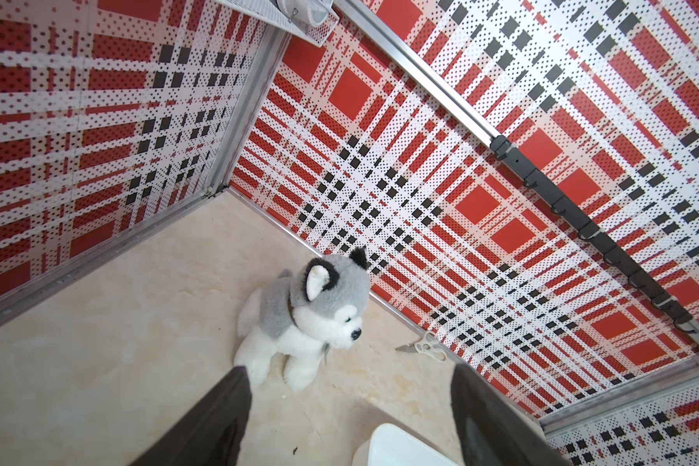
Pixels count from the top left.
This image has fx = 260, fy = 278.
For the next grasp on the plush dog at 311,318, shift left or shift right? left
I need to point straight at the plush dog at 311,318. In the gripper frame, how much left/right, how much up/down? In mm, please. left: 47 mm; down: 153 mm
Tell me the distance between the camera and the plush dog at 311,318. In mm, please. around 330 mm
